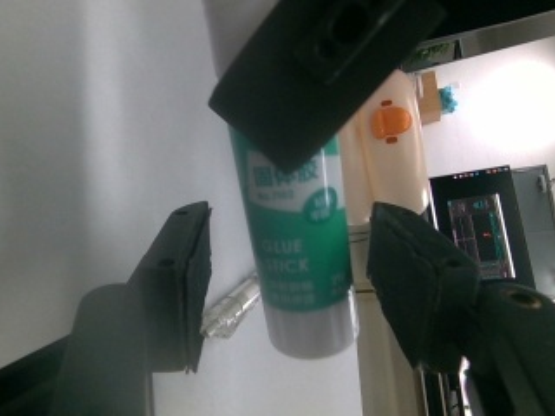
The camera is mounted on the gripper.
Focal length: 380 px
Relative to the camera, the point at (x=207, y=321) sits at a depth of 0.16 metres.
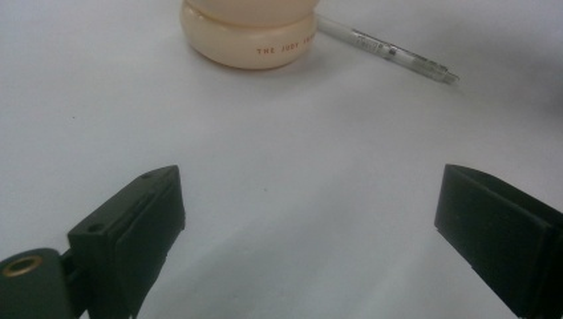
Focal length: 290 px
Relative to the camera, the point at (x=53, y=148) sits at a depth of 0.15 metres.
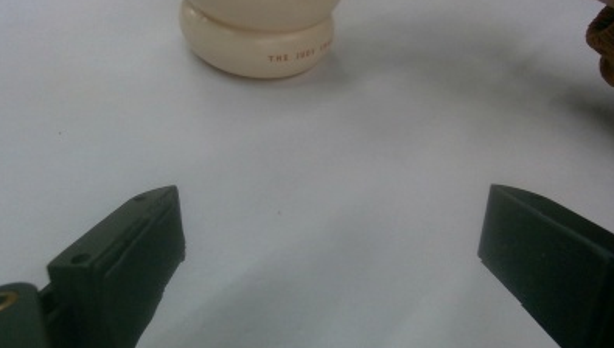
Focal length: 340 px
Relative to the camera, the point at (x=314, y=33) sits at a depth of 0.21 metres.
